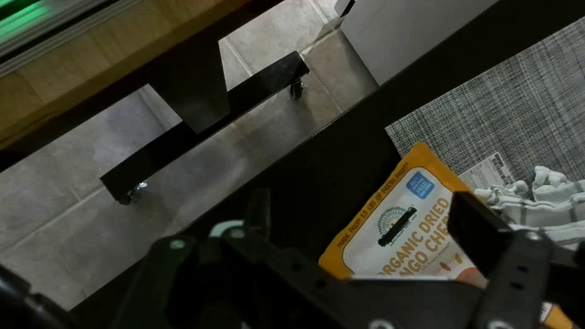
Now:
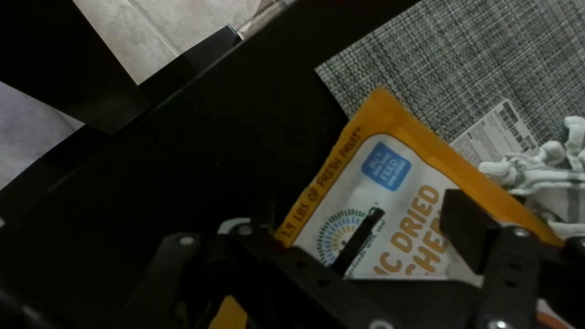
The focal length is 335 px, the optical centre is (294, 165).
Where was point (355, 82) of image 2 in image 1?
[406, 136]
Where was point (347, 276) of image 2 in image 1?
[393, 241]
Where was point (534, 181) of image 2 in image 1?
[503, 201]
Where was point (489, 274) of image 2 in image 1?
on the gripper
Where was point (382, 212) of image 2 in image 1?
[415, 210]
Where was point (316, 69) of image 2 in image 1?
[385, 128]
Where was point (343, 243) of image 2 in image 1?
[392, 224]
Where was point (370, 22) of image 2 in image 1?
[418, 102]
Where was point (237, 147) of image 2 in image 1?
[340, 167]
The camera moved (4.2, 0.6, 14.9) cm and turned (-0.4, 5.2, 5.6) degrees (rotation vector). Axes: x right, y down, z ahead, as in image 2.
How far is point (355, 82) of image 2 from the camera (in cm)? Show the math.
Match in image 1: (406, 136)
Lens distortion: small
Without the rotation = (406, 136) rotated by (0.4, -5.2, -5.6) degrees = (370, 125)
Shift in y = 125 − 82 = 43 px
Pixels from centre = 125 − 165 = -40 px
Depth = (focal length × move down − pixels from centre × move ahead) ÷ shift = (335 × 0.6 − (-40) × 14.9) ÷ 43 = (201 − (-596)) ÷ 43 = 797 ÷ 43 = 18.5 cm
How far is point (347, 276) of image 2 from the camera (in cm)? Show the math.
Match in image 1: (393, 241)
Lens distortion: small
Without the rotation = (393, 241) rotated by (0.4, -5.2, -5.6) degrees = (367, 229)
Shift in y = 229 − 276 = -47 px
Pixels from centre = 229 − 165 = 64 px
Depth = (focal length × move down − pixels from centre × move ahead) ÷ shift = (335 × 0.6 − 64 × 14.9) ÷ (-47) = (201 − 953.6) ÷ (-47) = -752.6 ÷ (-47) = 16.0 cm
